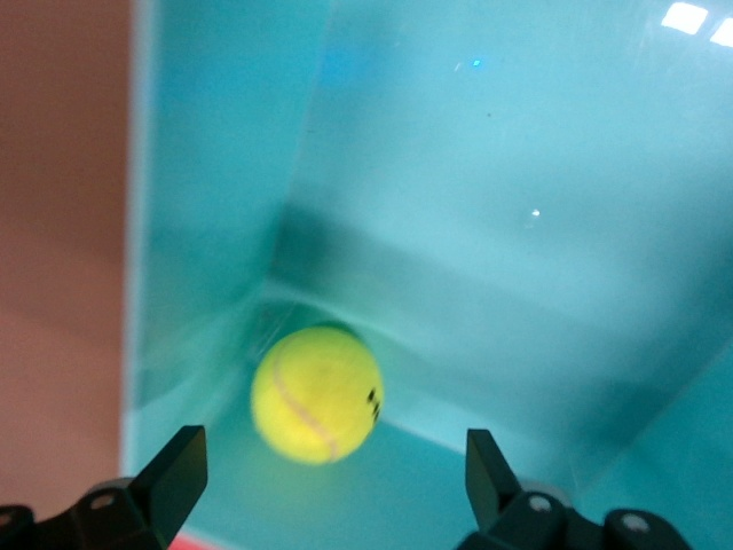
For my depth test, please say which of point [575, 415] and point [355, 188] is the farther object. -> Point [575, 415]
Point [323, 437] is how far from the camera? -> About 8.0 in
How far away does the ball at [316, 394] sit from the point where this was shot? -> About 8.0 in
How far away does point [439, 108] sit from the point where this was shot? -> About 7.1 in
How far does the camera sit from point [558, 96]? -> About 6.6 in
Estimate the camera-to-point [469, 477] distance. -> About 5.6 in
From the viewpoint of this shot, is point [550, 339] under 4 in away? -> No
